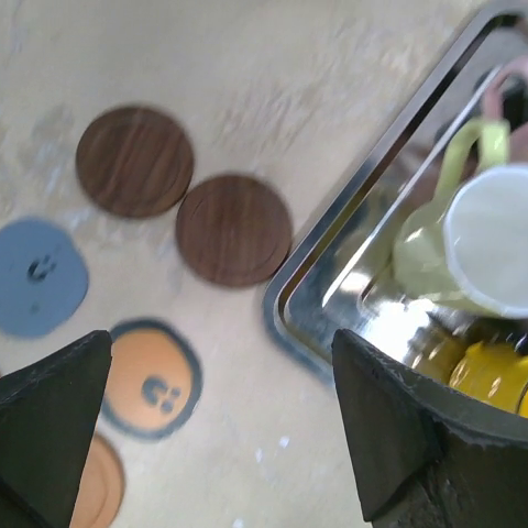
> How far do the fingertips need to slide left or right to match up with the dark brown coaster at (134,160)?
Left by 7.5 centimeters
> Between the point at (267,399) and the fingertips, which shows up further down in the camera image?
The point at (267,399)
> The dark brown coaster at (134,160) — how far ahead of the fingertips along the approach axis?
20.2 centimeters
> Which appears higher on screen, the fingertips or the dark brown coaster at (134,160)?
The dark brown coaster at (134,160)
